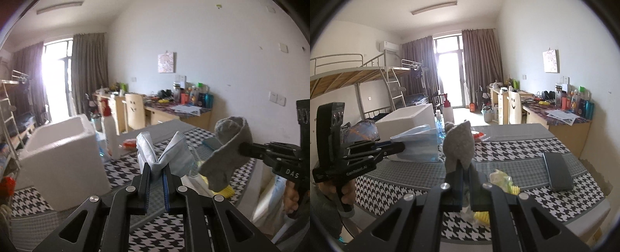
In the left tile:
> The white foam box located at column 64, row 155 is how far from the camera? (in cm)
Roughly 15.5 centimetres
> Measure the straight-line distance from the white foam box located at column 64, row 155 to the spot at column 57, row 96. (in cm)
Roughly 374.4 centimetres
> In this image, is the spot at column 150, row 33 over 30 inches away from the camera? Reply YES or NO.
YES
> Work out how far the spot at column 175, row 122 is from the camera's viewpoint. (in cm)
Roughly 70.1 centimetres
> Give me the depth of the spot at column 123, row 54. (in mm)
Roughly 2176 millimetres
